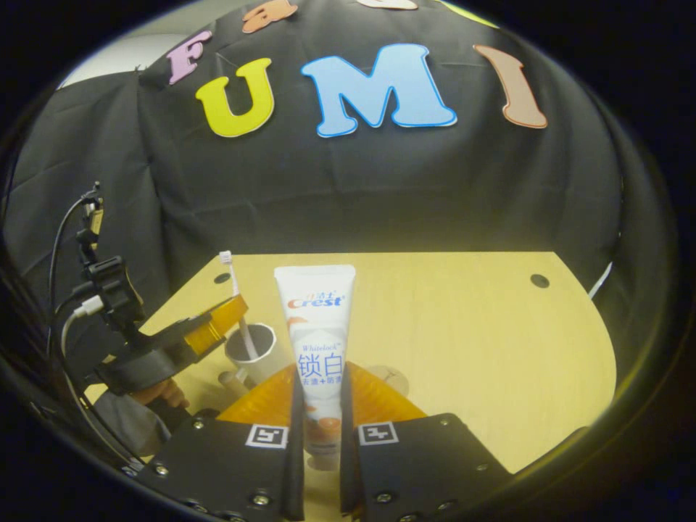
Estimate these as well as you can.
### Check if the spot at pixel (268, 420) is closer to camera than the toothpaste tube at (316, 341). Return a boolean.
true

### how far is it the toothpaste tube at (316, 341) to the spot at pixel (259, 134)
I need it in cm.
Around 60.2 centimetres, point to point.

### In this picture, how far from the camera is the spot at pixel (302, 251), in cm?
The camera is 66.6 centimetres from the spot at pixel (302, 251).

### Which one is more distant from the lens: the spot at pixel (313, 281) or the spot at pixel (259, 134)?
The spot at pixel (259, 134) is the farther one.

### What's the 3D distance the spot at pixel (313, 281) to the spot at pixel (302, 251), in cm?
Roughly 57.1 centimetres.

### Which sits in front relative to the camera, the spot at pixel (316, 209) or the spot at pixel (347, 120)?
The spot at pixel (347, 120), it seems.

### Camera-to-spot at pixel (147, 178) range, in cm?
60.8 centimetres.

